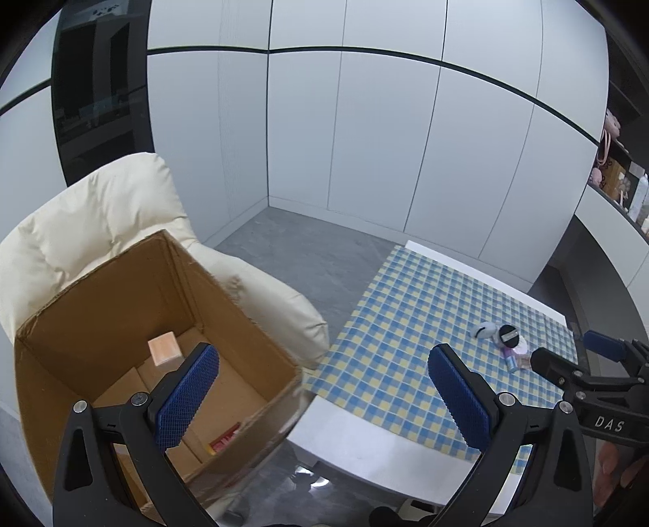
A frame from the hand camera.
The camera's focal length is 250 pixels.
| sensor-to-small pink-tan block seen at <163, 352> distance (cm) | 32.5 |
| true distance the open cardboard box seen at <243, 320> to the small pink-tan block seen at <163, 352> (cm) | 21.5 |
| point <447, 386> camera range (cm) | 8.5 |
| point <265, 348> z distance from camera (cm) | 23.0 |
| point <447, 386> distance from point <447, 271> (cm) | 52.3 |
| point <396, 219> camera range (cm) | 131.2 |
